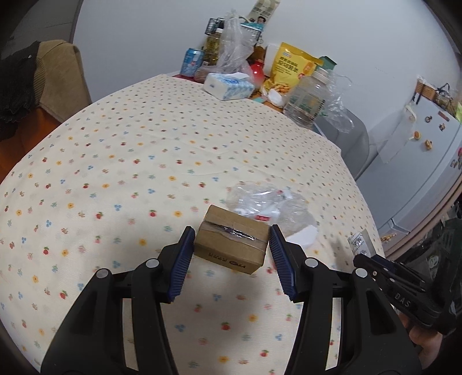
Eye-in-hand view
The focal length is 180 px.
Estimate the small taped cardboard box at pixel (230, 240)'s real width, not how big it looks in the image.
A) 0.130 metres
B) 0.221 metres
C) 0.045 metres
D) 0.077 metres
C) 0.045 metres
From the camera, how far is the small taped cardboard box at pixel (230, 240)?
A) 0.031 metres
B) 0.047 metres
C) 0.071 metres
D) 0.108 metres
D) 0.108 metres
